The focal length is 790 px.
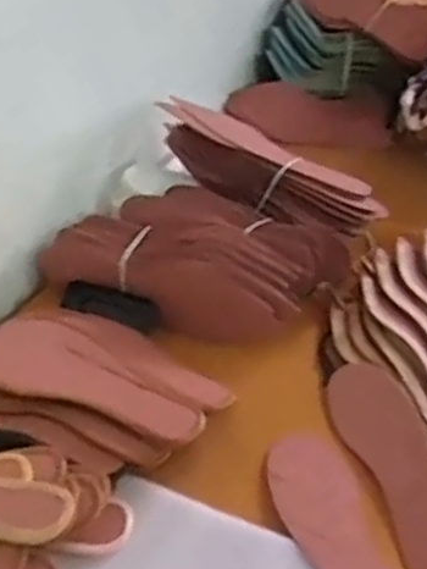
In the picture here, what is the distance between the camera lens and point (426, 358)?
0.806 m

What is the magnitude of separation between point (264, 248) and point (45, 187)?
0.269m

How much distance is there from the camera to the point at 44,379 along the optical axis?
775 millimetres

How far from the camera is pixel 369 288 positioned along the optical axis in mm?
892

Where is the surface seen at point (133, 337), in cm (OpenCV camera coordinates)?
(-8.2, 5.5, 84.8)

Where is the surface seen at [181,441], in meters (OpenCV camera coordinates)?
(-0.028, 0.140, 0.723)

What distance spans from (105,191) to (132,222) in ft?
0.369

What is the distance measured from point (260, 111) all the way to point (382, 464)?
0.723m

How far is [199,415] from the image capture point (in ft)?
2.433

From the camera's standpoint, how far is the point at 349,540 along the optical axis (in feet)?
2.159

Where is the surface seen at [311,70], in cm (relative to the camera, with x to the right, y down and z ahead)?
(16.4, -35.8, 130.9)

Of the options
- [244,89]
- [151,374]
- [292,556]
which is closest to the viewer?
[292,556]

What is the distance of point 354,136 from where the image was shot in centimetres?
125.4

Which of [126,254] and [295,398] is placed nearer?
[295,398]

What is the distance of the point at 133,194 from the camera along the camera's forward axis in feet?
3.281

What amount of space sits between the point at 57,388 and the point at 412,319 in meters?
0.376

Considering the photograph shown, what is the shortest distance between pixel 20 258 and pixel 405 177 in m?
0.566

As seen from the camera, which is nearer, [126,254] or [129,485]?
[129,485]

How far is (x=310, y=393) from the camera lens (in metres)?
0.808

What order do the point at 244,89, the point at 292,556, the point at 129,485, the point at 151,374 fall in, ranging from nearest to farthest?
1. the point at 292,556
2. the point at 129,485
3. the point at 151,374
4. the point at 244,89

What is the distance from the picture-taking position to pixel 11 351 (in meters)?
0.805

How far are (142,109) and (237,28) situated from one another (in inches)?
11.01

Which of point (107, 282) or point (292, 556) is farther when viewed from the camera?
point (107, 282)
